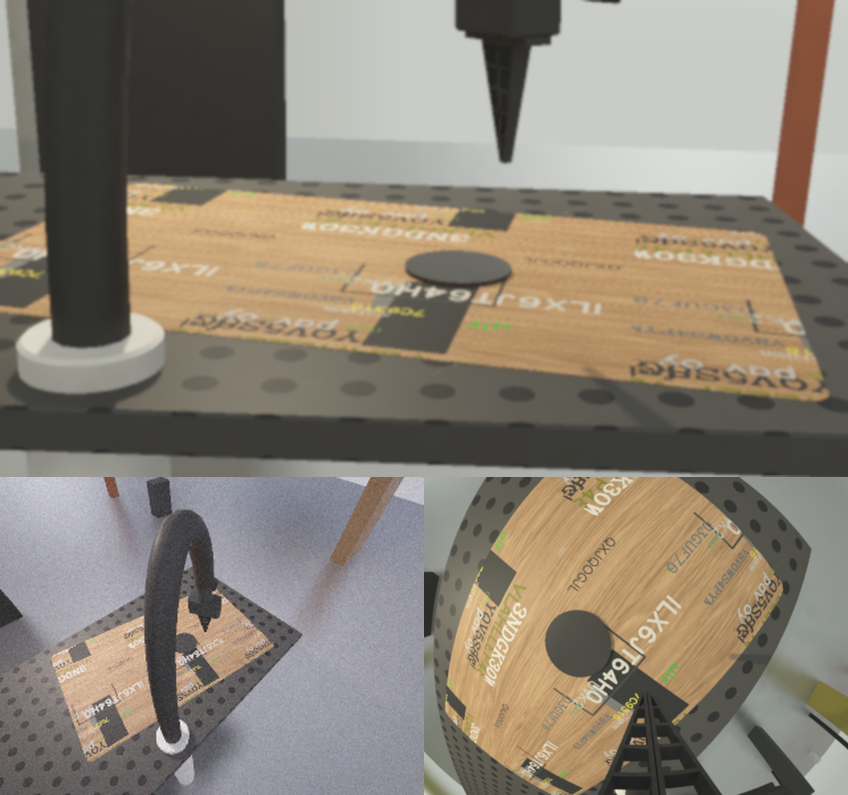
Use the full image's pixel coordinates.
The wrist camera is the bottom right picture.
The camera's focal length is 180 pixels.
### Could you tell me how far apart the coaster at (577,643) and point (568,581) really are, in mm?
Somewhere around 80 millimeters.

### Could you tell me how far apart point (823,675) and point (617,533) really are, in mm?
Somewhere around 2257 millimeters.

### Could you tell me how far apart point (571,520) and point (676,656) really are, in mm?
Somewhere around 228 millimeters.

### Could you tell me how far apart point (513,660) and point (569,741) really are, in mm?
Somewhere around 167 millimeters.

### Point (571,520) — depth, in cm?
Estimated at 19.6 centimeters.

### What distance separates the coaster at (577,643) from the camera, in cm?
Somewhere near 22.8 centimeters.

